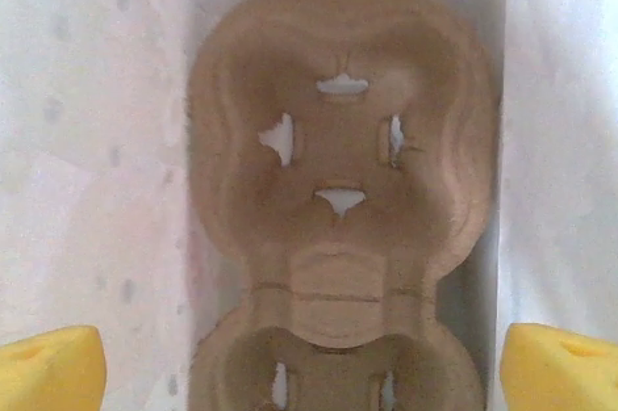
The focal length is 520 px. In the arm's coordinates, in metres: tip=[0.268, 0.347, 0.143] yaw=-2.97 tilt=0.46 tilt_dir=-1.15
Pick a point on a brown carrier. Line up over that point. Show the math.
Brown carrier: at (341, 164)
Going straight down, the gripper lands at: (332, 251)
Gap right in the image ~ 0.002 m
Gap up in the image ~ 0.030 m
Image right, in the arm's axes = (cos(yaw), sin(yaw)) = (cos(-2.97), sin(-2.97)) = (-0.985, -0.171)
Image up, in the arm's axes = (-sin(yaw), cos(yaw)) = (0.171, -0.985)
Move = gap right * image right + gap up * image up = 0.002 * (-0.985, -0.171) + 0.030 * (0.171, -0.985) = (0.003, -0.030) m
New position = tip + move = (0.268, 0.347) + (0.003, -0.030) = (0.271, 0.317) m
Length of the move = sqrt(0.003**2 + (-0.030)**2) = 0.030 m
Already lined up (within 0.02 m)? 0.030 >= 0.02, so no
